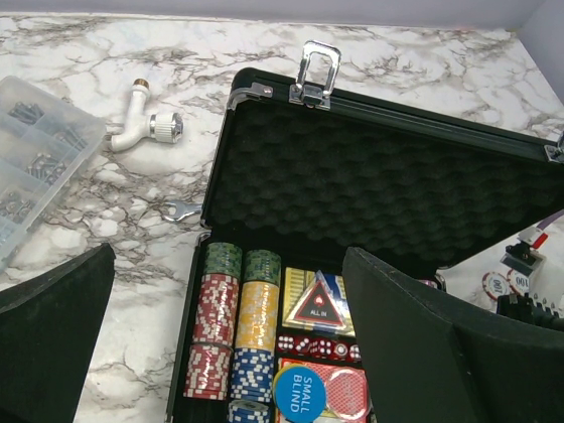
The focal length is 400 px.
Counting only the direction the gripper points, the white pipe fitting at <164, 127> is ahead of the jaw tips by 31 centimetres.
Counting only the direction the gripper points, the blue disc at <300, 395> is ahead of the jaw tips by 2 centimetres.
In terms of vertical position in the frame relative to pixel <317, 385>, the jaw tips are further up.
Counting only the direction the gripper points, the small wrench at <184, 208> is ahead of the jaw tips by 22 centimetres.
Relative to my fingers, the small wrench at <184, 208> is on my left.
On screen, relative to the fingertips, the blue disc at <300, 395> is lower.
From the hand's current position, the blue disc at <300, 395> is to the right.
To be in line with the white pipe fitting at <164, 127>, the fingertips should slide 9 centimetres left.
